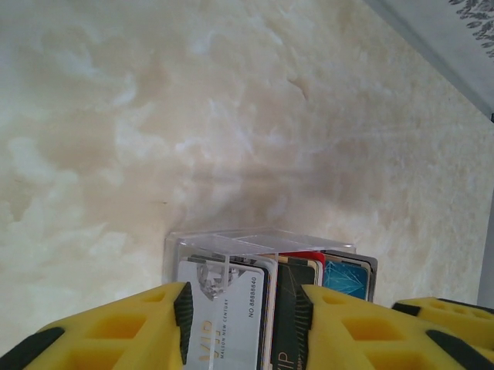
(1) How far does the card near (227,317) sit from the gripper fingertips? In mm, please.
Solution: approximately 104 mm
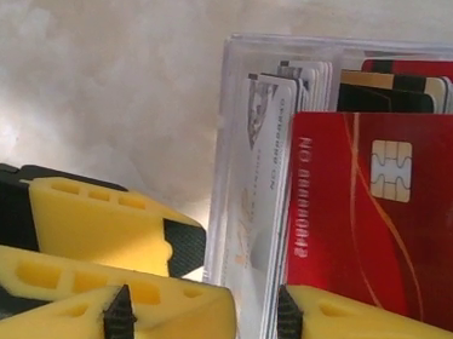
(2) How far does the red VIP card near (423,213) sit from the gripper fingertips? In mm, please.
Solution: approximately 49 mm
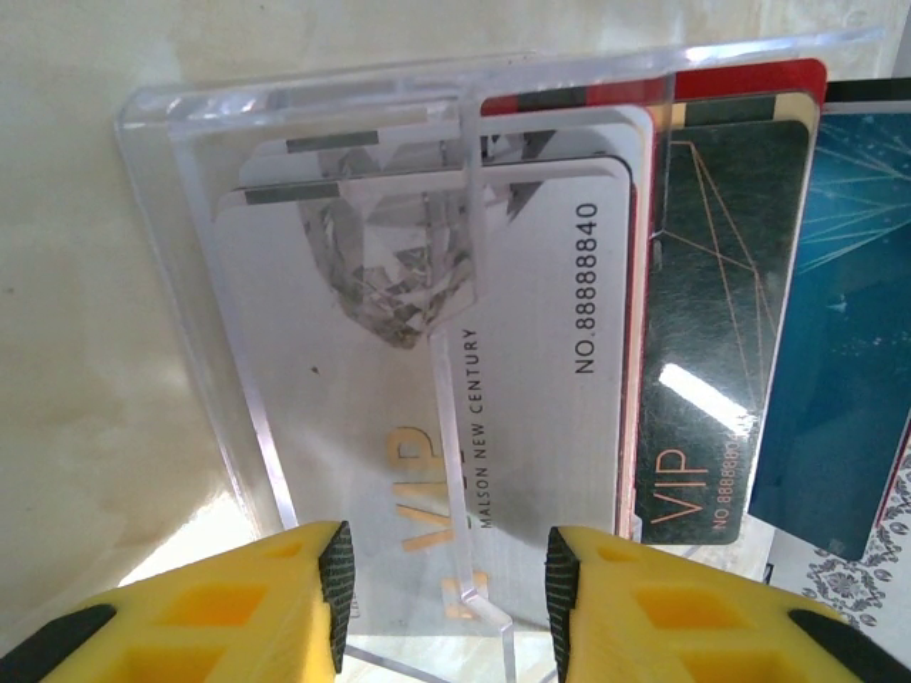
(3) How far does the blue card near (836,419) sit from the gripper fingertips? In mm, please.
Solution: approximately 77 mm
